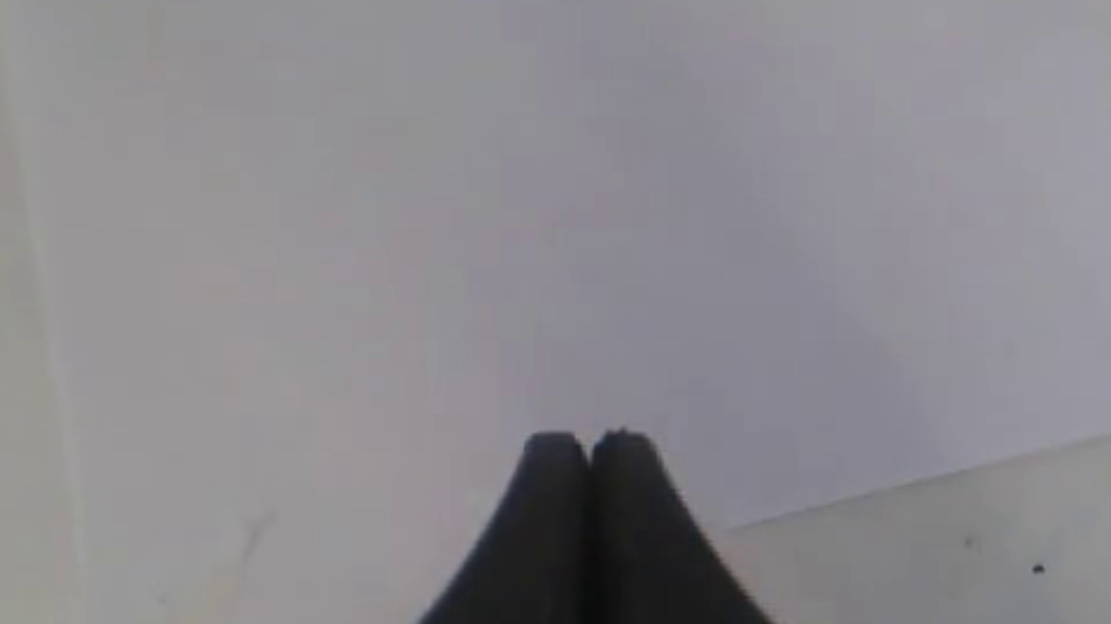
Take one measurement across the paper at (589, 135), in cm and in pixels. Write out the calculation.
Real size ≈ 29.4 cm
Opposite edges: (35, 224), (1100, 54)
Size in pixels = sqrt((1100 - 35)^2 + (224 - 54)^2) = 1078 px
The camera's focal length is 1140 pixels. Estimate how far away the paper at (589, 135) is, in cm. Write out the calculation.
Depth = focal length * real size / size in pixels = 1140 * 29.4 / 1078 = 31.1 cm
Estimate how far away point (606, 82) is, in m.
0.303
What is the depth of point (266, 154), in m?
0.280
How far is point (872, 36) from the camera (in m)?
0.325
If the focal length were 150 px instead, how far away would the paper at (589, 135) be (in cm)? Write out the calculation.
Depth = focal length * real size / size in pixels = 150 * 29.4 / 1078 = 4.1 cm
